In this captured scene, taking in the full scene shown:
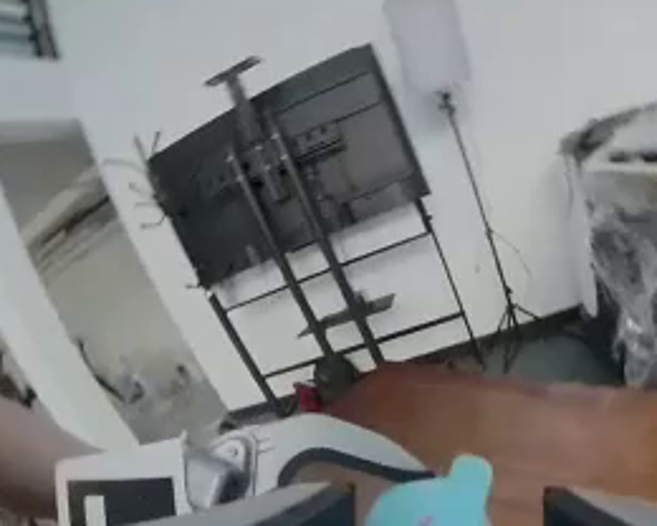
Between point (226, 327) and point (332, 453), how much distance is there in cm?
165.1

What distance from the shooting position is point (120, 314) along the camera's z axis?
13.212 ft

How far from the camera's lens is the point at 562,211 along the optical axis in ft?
5.007

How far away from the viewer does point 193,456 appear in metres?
0.182

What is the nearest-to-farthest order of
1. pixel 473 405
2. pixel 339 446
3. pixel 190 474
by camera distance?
pixel 190 474
pixel 339 446
pixel 473 405

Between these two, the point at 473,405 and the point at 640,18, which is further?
the point at 640,18

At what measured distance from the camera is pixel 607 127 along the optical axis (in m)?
0.996

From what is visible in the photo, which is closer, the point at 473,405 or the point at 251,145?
the point at 473,405

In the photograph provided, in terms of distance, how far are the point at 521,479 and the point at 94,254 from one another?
4488 mm

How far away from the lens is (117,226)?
3.874 metres

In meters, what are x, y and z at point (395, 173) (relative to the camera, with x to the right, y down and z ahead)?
(0.264, -0.374, 1.559)

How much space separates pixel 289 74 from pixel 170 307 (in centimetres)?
144.6

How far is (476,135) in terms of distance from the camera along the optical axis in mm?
1546

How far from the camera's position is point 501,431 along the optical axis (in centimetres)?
45.9

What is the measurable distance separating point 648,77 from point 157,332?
4.474 meters

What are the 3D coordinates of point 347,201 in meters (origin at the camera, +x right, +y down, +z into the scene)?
(0.073, -0.259, 1.616)

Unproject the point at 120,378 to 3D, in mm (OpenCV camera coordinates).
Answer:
(-2406, 1230, 4234)

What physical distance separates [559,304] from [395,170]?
1.042 metres

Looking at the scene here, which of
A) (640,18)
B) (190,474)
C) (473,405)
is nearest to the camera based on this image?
(190,474)

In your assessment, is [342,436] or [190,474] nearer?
[190,474]

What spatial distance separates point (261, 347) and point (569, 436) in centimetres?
183.3

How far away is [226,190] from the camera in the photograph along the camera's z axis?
67.74 inches

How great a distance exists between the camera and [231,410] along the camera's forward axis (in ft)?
7.979
